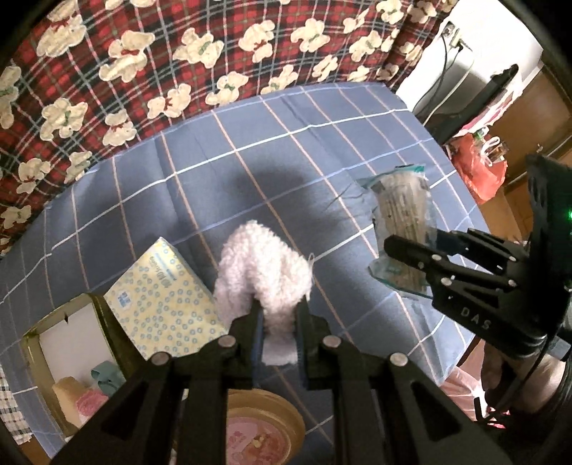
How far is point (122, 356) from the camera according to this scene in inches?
6.05

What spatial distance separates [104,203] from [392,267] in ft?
1.155

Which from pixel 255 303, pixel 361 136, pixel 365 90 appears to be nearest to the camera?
pixel 255 303

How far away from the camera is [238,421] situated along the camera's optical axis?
5.68 inches

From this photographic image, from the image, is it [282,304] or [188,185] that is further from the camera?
[188,185]

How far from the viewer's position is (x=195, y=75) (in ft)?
0.739

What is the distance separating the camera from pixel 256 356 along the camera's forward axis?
0.070 metres

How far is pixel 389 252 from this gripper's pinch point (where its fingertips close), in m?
0.093

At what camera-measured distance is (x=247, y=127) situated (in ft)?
0.974

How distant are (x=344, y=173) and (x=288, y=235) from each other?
0.132 metres

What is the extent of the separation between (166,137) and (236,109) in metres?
0.122

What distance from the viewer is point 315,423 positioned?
19.2cm

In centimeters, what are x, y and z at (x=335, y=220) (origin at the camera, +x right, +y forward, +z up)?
(7.1, 27.0, 3.1)

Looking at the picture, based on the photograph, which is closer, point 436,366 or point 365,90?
point 436,366

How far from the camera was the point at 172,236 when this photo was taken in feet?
0.769

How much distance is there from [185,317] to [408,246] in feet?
0.600

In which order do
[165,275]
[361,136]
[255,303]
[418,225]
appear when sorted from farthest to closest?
[361,136] > [165,275] > [418,225] > [255,303]

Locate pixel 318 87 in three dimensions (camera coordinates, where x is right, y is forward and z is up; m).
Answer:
(0.078, 0.351, 0.314)

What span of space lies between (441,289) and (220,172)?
0.268 m

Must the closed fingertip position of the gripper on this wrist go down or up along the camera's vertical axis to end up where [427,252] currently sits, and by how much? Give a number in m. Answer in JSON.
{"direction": "up", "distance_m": 0.029}

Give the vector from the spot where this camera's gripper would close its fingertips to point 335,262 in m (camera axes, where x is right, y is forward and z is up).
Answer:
(0.066, 0.123, 0.013)

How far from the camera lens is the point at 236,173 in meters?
0.271

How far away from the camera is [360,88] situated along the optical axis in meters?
0.379

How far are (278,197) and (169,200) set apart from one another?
139 mm

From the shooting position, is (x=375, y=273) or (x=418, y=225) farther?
(x=375, y=273)

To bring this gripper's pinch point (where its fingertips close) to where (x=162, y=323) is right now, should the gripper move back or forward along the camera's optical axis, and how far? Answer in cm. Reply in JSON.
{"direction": "forward", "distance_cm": 2.8}

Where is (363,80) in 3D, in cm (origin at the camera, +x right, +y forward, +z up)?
(20.4, 39.0, 39.6)
